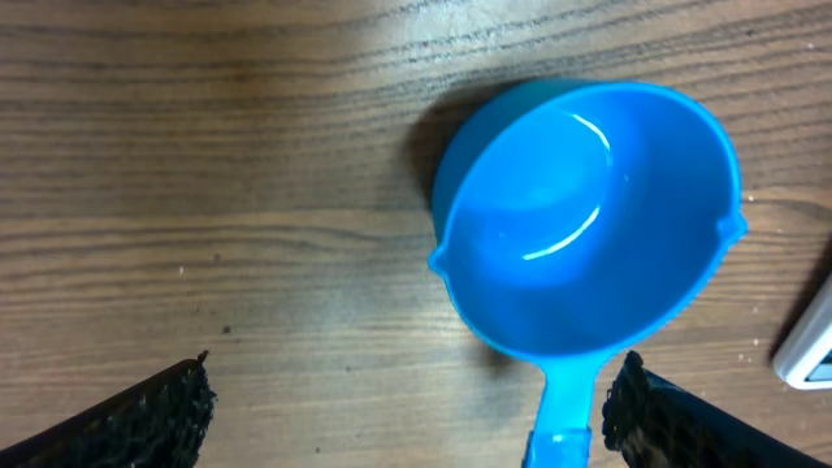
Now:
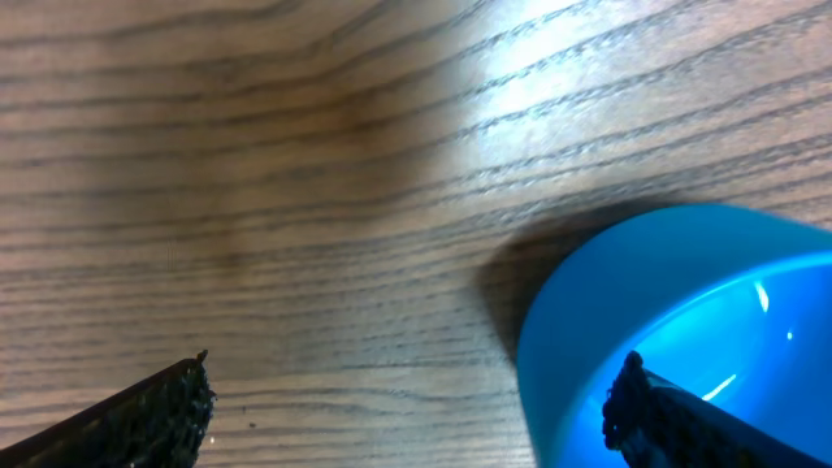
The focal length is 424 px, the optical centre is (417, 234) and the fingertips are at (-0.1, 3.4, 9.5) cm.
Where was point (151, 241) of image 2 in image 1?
[132, 82]
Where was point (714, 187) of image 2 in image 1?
[584, 73]
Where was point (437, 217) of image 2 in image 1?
[377, 80]
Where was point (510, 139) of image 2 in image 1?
[436, 19]
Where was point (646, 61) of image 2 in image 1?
out of view
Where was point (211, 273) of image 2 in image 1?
[186, 116]
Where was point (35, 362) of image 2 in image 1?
[17, 190]
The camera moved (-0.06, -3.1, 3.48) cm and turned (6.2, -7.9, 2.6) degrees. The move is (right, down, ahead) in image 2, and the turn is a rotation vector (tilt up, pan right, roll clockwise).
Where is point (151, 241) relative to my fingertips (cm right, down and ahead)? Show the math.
Match in image 1: (132, 82)
Lens distortion: small
Corrected for the turn = (132, 82) rotated by (-6.2, 7.9, -2.6) degrees = (212, 152)
Parallax in y = 152 - 241 = -89 px
Pixels from centre = 152 - 234 = -82 px
Depth = (focal length * move down - pixels from centre * move ahead) / parallax = (424 * (-3.1) - (-82) * 3.48) / (-89) = (-1314.4 - (-285.36)) / (-89) = -1029.04 / (-89) = 11.6 cm
Right of the camera = (x - centre x) * depth / focal length = (151 - 417) * 11.6 / 424 = -7.3 cm
Down from the camera = (y - centre y) * depth / focal length = (241 - 234) * 11.6 / 424 = 0.2 cm
Offset = (right, down, depth) - fingertips = (-7.3, 0.2, 11.6) - (-0.1, 3.4, 9.5) = (-7.2, -3.2, 2.1) cm
Between the fingers? no
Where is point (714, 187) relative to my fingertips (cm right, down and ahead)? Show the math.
Match in image 1: (584, 73)
Lens distortion: small
Corrected for the turn = (584, 73) rotated by (-6.2, 7.9, -2.6) degrees = (641, 106)
Parallax in y = 106 - 187 = -81 px
Pixels from centre = 106 - 234 = -128 px
Depth = (focal length * move down - pixels from centre * move ahead) / parallax = (424 * (-3.1) - (-128) * 3.48) / (-81) = (-1314.4 - (-445.44)) / (-81) = -868.96 / (-81) = 10.7 cm
Right of the camera = (x - centre x) * depth / focal length = (714 - 417) * 10.7 / 424 = 7.5 cm
Down from the camera = (y - centre y) * depth / focal length = (187 - 234) * 10.7 / 424 = -1.2 cm
Offset = (right, down, depth) - fingertips = (7.5, -1.2, 10.7) - (-0.1, 3.4, 9.5) = (7.6, -4.6, 1.2) cm
Between the fingers? no
